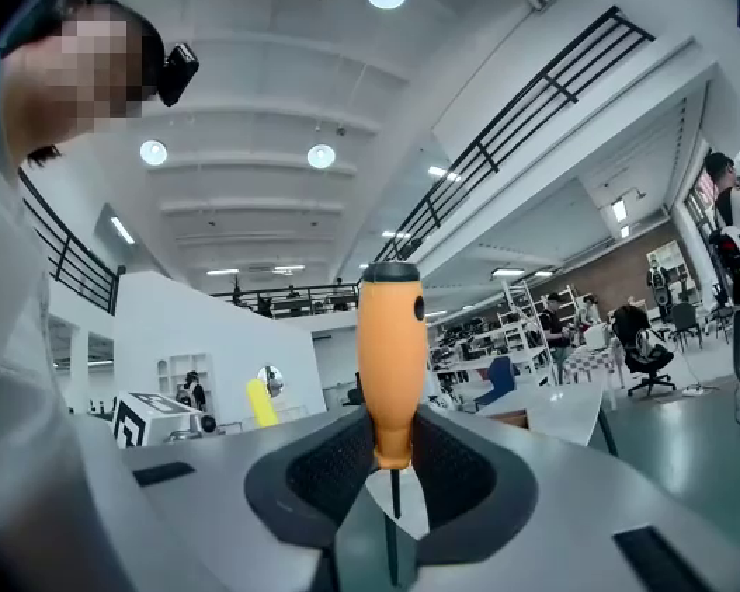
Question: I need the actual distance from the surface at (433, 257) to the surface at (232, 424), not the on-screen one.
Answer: 4.36 m.

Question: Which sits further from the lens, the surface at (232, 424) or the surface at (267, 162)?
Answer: The surface at (267, 162).

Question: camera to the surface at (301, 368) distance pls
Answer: 3.94 m.

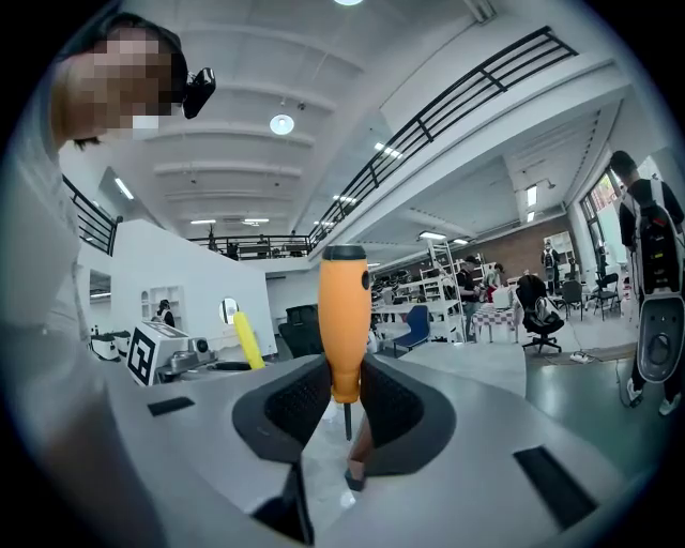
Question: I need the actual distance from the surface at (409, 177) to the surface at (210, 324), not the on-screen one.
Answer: 4.67 m.

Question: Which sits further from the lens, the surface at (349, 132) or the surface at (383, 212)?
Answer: The surface at (349, 132).

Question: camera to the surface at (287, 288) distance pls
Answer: 5.68 m.

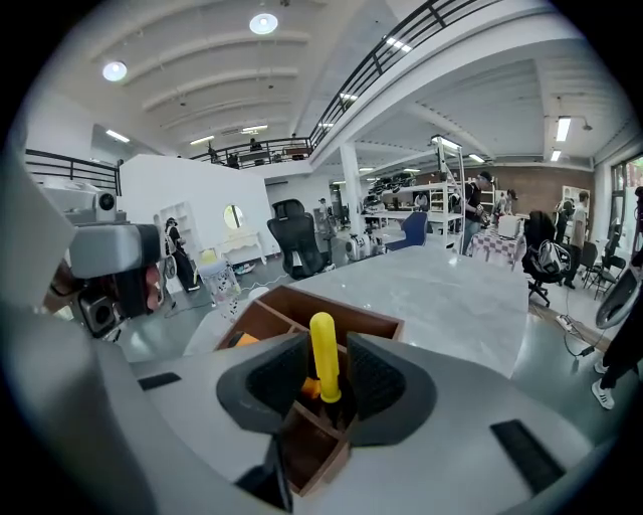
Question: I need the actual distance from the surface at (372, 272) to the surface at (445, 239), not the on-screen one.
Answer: 1.72 m.

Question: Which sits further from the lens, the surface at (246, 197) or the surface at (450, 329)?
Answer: The surface at (246, 197).

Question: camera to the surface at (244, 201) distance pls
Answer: 3.33 m.

